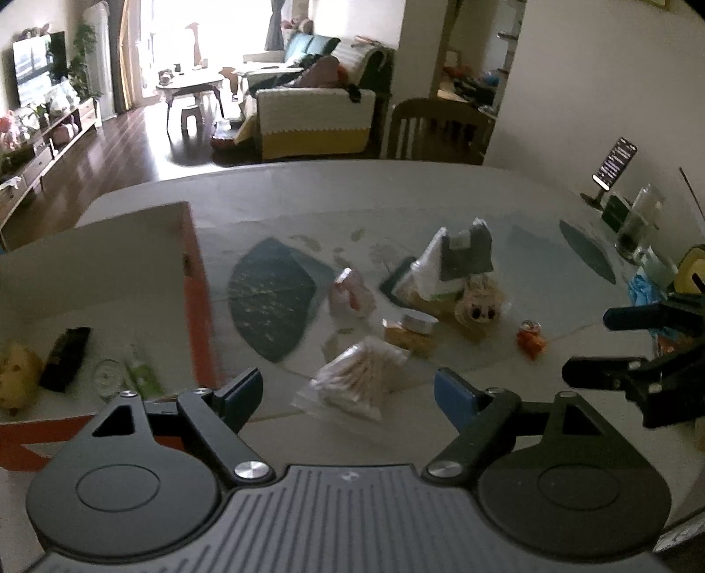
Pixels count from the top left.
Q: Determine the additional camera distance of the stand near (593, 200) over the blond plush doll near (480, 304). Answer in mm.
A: ~389 millimetres
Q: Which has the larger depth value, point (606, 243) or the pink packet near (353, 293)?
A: point (606, 243)
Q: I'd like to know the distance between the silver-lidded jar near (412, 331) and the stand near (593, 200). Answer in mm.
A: ~768 millimetres
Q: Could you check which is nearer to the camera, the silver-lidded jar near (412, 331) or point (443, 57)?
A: the silver-lidded jar near (412, 331)
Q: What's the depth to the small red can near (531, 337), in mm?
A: ~339 millimetres
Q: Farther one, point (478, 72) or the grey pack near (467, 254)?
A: point (478, 72)
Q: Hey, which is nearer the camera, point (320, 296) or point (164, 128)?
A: point (320, 296)
